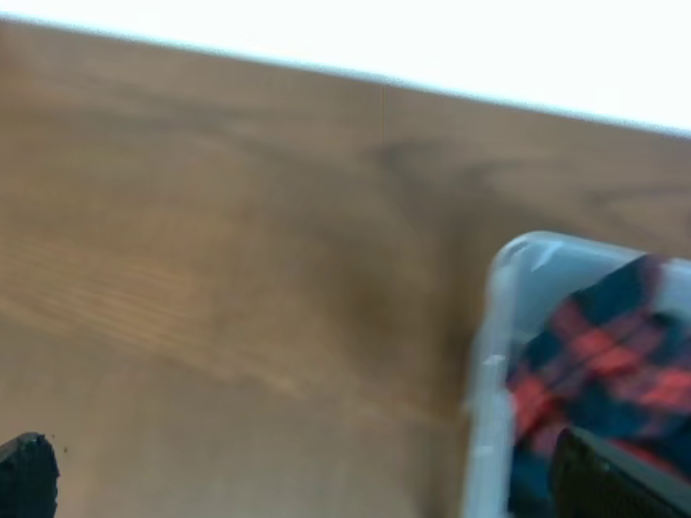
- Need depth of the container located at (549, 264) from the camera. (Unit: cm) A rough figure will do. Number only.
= 32
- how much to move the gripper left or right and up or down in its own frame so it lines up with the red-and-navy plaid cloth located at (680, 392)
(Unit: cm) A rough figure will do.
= right 24, down 13
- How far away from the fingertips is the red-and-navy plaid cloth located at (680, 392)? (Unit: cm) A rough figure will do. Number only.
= 33
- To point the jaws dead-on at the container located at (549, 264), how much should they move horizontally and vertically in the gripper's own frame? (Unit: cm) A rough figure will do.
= right 16, down 6
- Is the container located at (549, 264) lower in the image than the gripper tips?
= no
